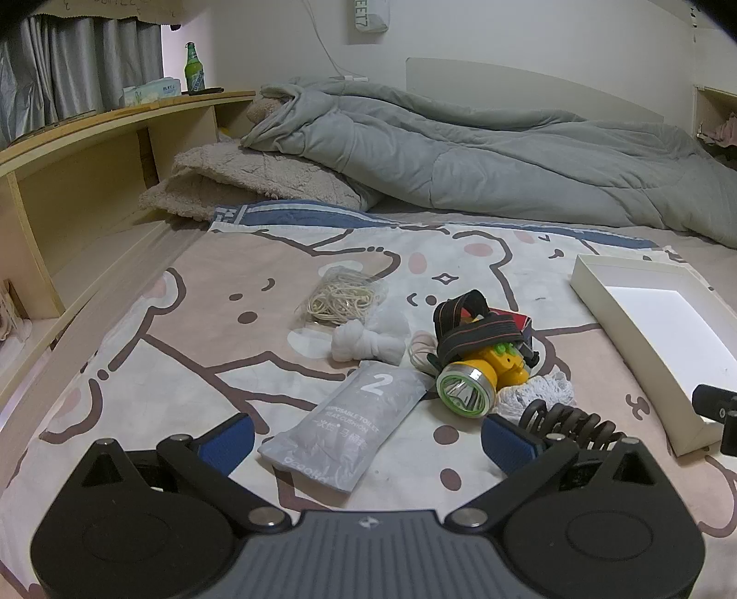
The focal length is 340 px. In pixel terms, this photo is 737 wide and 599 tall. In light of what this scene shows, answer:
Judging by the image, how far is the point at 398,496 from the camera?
22.8 cm

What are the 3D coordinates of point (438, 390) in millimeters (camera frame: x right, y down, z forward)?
(60, 46, 288)

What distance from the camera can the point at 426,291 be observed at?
18.07 inches

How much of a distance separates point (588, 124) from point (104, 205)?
1.551m

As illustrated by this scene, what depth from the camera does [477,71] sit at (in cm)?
92.3

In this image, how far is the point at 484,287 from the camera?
453 millimetres

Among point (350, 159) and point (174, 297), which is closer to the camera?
point (174, 297)

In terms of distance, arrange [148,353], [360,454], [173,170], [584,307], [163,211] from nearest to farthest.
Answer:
[360,454] → [148,353] → [584,307] → [173,170] → [163,211]

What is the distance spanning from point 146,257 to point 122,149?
51.8 cm

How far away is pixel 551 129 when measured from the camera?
87.1 centimetres

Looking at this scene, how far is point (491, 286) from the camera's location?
45.5 cm

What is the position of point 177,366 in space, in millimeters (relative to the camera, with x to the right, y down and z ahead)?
(-200, 31, 320)

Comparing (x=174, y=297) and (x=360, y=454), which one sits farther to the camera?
(x=174, y=297)

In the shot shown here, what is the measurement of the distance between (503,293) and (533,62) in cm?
115.2

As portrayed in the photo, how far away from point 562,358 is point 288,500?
0.306 meters

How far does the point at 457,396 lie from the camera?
0.909ft

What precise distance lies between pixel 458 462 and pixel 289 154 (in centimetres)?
65.2

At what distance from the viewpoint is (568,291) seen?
17.42 inches

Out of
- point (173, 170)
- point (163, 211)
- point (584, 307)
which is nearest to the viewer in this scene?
point (584, 307)

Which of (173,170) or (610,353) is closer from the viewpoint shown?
(610,353)

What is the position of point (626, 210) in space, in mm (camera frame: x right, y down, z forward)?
(688, -336, 679)

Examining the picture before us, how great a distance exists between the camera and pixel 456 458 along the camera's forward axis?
0.834 feet

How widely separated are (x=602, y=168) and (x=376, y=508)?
948 mm
